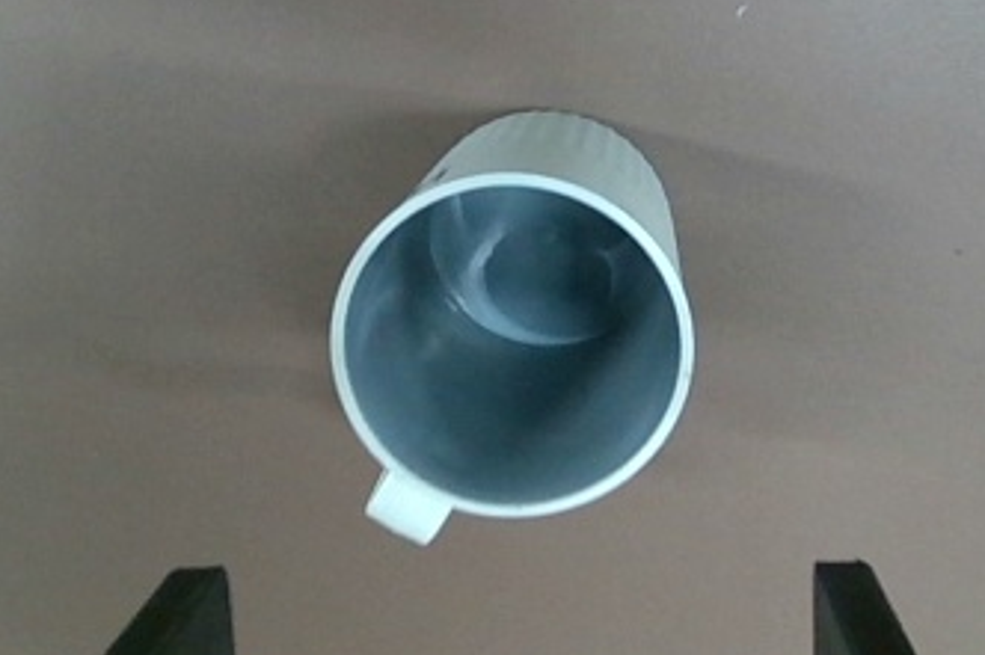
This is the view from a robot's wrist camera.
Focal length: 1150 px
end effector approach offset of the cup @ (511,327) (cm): 19.1
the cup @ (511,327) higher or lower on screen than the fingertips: higher
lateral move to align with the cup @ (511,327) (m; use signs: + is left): 0.015
